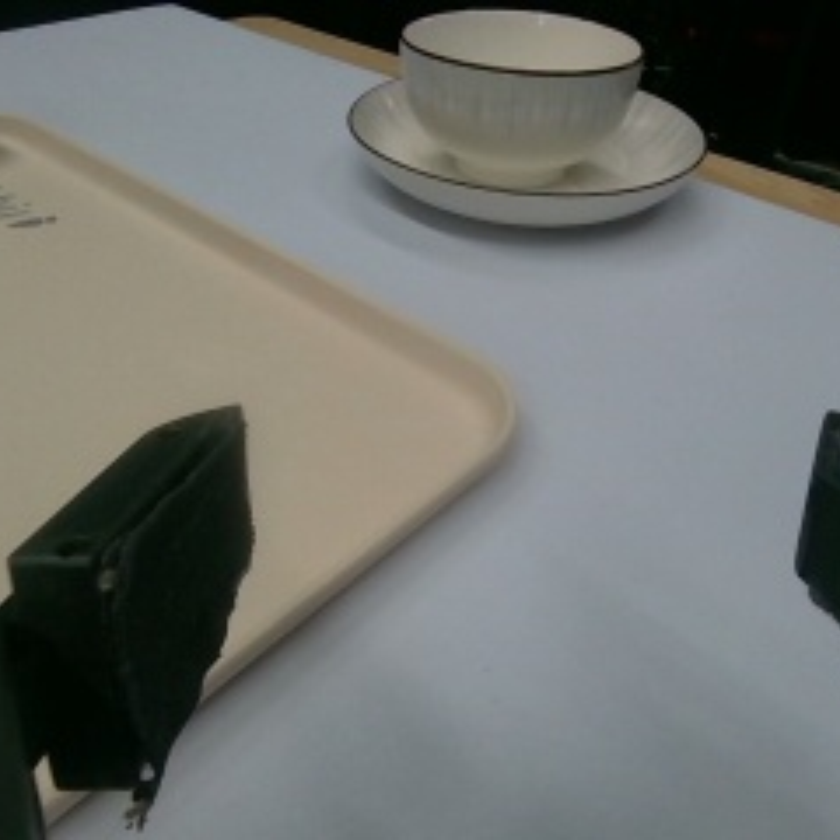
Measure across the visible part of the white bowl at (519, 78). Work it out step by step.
Real span ≈ 9.8 cm
Edge pixels: (411, 98), (631, 98)
Span in the image = 631 - 411 = 220 px
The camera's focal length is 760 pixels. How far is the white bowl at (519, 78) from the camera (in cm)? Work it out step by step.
Depth = focal length × real span / span in the image = 760 × 9.8 / 220 = 33.9 cm
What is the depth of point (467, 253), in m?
0.345
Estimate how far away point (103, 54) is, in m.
0.554
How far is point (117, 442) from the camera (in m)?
0.237
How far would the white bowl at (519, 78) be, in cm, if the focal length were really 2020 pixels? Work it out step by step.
Depth = focal length × real span / span in the image = 2020 × 9.8 / 220 = 90.0 cm
